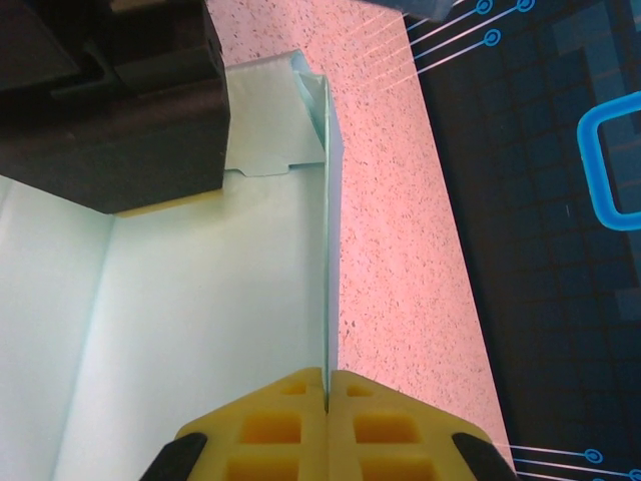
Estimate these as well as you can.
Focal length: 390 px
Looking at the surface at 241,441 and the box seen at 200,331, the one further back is the box seen at 200,331.
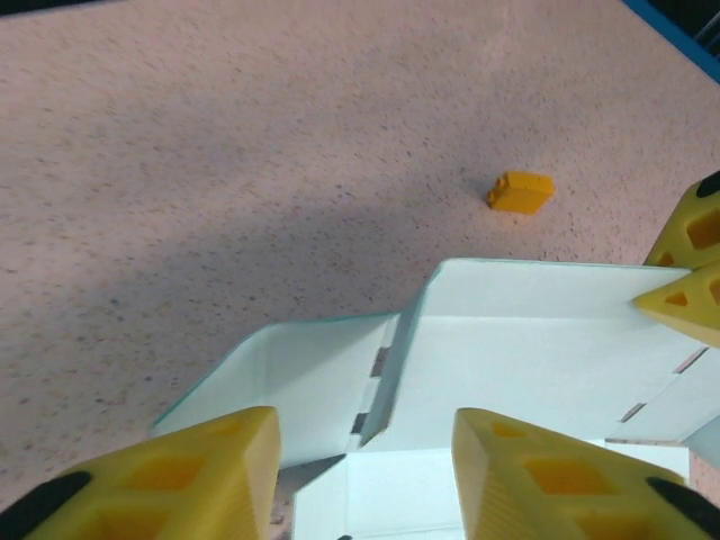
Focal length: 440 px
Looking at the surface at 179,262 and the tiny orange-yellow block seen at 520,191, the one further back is the tiny orange-yellow block seen at 520,191.
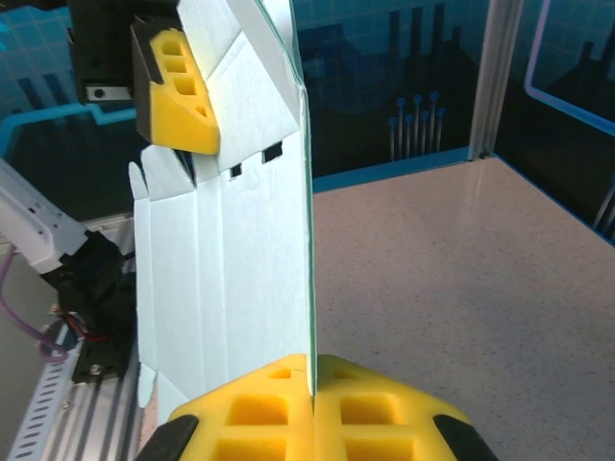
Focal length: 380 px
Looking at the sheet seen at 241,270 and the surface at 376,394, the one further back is the sheet seen at 241,270.
